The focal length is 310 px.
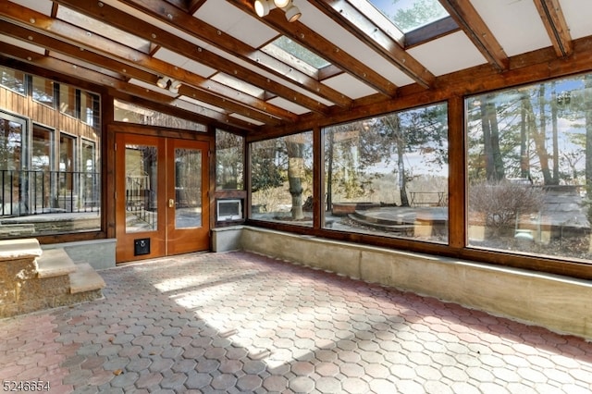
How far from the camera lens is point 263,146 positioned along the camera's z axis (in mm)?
6660

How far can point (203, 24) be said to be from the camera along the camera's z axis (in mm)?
2947

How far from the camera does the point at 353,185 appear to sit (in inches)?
199

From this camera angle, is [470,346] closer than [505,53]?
Yes

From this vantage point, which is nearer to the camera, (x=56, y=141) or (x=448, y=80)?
(x=448, y=80)

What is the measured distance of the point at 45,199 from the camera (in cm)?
476

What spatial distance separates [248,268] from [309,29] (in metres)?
3.62

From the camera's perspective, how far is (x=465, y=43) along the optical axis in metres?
2.96

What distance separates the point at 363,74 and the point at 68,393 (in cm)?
379

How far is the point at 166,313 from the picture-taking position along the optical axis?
128 inches

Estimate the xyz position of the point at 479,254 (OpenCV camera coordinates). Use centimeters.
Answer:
(207, 65, 348)

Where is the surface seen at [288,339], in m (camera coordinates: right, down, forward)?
(-0.07, 1.23, 2.65)

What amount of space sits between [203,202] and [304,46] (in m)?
4.19

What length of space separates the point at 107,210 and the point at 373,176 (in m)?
4.44

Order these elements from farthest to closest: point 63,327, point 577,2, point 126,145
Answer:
point 126,145, point 63,327, point 577,2

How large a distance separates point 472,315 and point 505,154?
177 cm

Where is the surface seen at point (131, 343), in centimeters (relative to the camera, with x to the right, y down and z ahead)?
(-139, 124, 260)

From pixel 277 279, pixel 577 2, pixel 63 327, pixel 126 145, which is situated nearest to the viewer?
pixel 577 2

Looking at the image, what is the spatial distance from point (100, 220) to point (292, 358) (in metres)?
4.40

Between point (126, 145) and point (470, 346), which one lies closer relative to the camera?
point (470, 346)

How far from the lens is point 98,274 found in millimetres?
4352

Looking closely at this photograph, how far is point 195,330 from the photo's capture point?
2.83 metres

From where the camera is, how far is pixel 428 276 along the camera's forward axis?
3695mm
